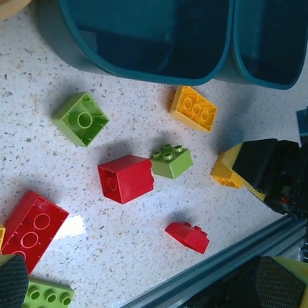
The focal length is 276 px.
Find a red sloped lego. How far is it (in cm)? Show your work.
Pixel: (188, 237)
Edge pixels: (168, 224), (208, 244)
Size in pixels = sqrt((208 - 168)^2 + (244 - 224)^2) = 45 px
Actual size: about 5.4 cm
Distance from the camera = focal length * actual size / size in pixels = 276 * 5.4 / 45 = 33.1 cm
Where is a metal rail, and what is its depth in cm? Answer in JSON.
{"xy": [195, 272], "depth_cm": 38.6}
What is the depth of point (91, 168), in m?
0.254
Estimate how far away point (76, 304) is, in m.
0.267
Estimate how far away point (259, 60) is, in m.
0.384
